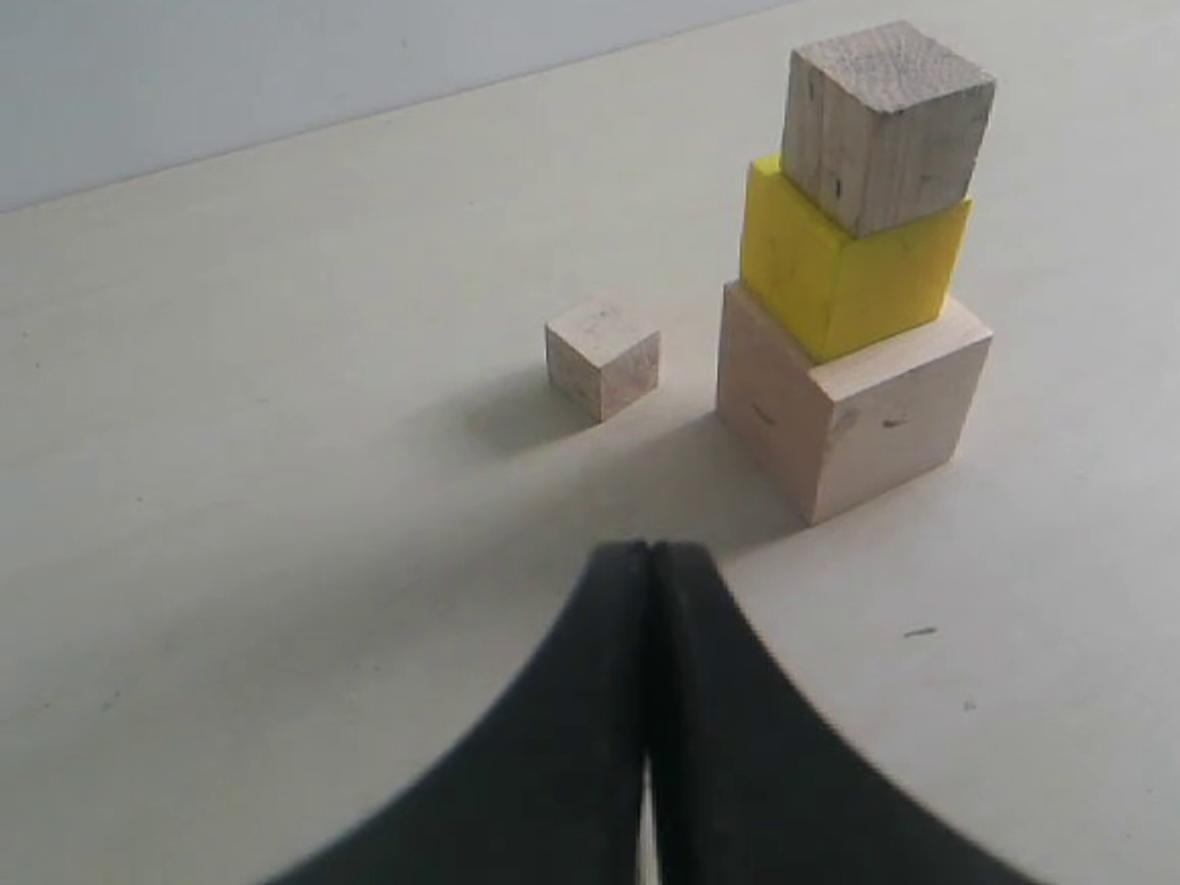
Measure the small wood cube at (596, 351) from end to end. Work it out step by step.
True size ~ 5.7 cm
Opposite edges: (557, 319), (647, 392)
Size in pixels = sqrt((647 - 557)**2 + (392 - 319)**2) = 116 px
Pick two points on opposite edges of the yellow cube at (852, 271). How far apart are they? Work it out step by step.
True size ~ 8.2 cm
Opposite edges: (742, 245), (945, 293)
Size in pixels = sqrt((945 - 742)**2 + (293 - 245)**2) = 209 px
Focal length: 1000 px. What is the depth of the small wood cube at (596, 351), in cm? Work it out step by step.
Distance from the camera = focal length * true size / size in pixels = 1000 * 5.7 / 116 = 49.1 cm
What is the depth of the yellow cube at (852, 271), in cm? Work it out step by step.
Distance from the camera = focal length * true size / size in pixels = 1000 * 8.2 / 209 = 39.2 cm
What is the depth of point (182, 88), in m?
0.611
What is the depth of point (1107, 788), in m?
0.355
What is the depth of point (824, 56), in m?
0.342
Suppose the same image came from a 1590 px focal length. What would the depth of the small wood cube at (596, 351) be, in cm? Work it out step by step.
Distance from the camera = focal length * true size / size in pixels = 1590 * 5.7 / 116 = 78.1 cm
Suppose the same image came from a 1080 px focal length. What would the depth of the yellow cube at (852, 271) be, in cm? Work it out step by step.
Distance from the camera = focal length * true size / size in pixels = 1080 * 8.2 / 209 = 42.4 cm
